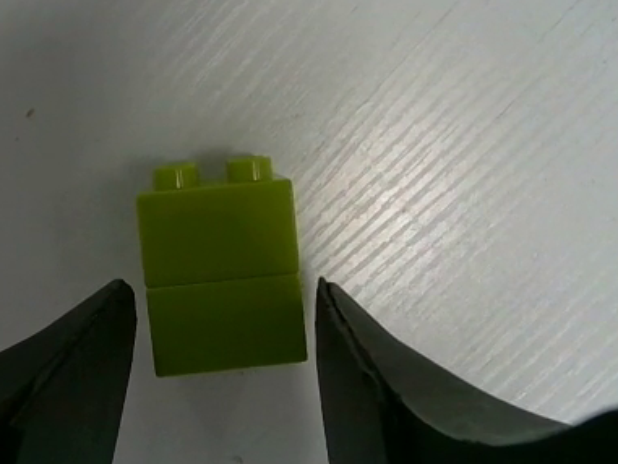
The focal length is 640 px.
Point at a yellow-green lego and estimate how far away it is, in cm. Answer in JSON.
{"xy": [219, 240], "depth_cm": 12.9}
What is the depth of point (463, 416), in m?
0.074
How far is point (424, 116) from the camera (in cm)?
15.9
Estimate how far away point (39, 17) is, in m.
0.151
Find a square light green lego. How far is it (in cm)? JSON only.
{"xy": [237, 323], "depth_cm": 13.1}
